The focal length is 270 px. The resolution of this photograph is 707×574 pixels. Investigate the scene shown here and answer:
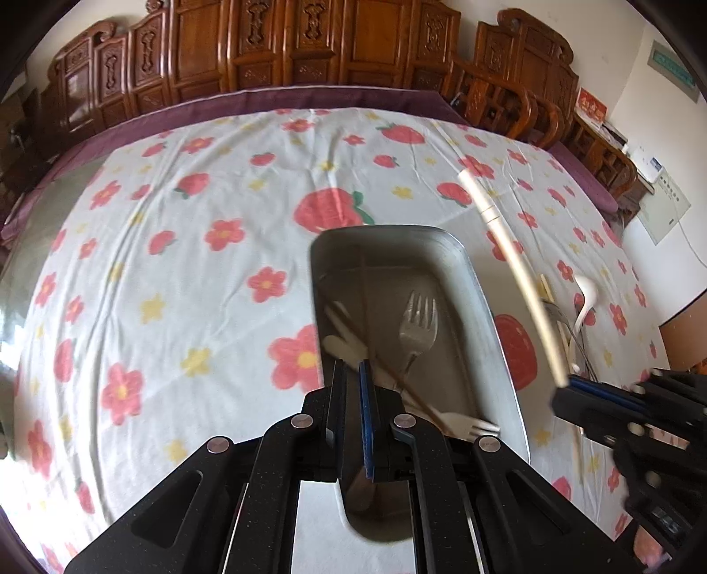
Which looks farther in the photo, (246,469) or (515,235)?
(515,235)

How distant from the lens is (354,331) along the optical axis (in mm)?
206

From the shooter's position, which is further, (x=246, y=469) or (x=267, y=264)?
(x=267, y=264)

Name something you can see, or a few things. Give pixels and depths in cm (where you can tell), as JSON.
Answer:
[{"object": "metal fork", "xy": [418, 322], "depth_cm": 19.0}, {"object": "grey metal tray", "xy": [487, 319], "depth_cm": 17.4}, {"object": "white ladle", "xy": [590, 291]}, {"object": "pale chopstick", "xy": [508, 247], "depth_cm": 10.5}, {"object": "brown chopstick", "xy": [398, 380], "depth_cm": 19.2}, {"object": "white plastic fork", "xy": [469, 424], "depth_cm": 17.5}]

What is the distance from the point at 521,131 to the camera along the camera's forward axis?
1.759 ft

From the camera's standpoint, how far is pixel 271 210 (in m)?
0.269

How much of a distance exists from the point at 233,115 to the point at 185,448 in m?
0.829

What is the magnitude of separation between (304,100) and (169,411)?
880 mm

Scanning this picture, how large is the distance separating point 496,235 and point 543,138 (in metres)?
0.831

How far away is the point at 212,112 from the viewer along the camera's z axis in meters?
0.620

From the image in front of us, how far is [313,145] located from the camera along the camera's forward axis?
0.342 metres

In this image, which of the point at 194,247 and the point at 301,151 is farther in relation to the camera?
the point at 301,151

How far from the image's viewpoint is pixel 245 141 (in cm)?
34.0

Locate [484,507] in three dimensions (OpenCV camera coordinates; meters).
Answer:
(0.034, 0.054, 0.049)

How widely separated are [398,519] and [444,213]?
0.307 meters

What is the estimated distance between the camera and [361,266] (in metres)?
0.233

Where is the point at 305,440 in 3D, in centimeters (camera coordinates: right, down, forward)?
(-1.4, 4.2, 7.3)

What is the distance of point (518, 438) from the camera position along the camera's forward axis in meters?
0.135
